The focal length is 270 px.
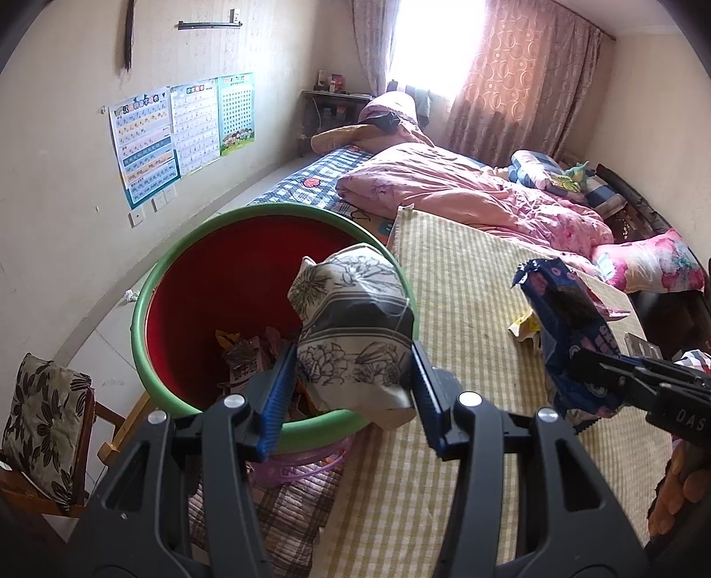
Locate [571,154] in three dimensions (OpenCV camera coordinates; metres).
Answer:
(2.164, -1.242, 1.854)

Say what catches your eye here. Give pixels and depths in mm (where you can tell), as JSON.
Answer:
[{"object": "pink quilt", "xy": [467, 186]}, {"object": "flowered cushion", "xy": [40, 427]}, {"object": "crumpled white-and-black flowered wrapper", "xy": [356, 329], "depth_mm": 99}]

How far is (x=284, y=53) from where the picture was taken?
1627mm

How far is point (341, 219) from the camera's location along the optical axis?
27.8 cm

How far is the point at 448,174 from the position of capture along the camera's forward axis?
1.063 meters

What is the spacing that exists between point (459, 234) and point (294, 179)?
0.948 m

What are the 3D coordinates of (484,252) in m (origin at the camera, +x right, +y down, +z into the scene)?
(0.192, -0.040, 0.370)

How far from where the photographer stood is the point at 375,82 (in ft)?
7.166

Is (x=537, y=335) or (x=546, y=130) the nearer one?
(x=537, y=335)

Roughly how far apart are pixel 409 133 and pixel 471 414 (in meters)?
1.722

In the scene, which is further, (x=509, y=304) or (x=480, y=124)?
(x=480, y=124)

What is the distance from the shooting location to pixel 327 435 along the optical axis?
131 millimetres

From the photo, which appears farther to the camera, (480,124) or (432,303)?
(480,124)

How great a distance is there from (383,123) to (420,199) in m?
0.922

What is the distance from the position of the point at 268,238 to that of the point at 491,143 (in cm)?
277.0

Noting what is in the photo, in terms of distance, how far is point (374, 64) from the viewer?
6.757 feet

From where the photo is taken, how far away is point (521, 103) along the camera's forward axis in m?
1.828

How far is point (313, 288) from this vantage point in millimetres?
115
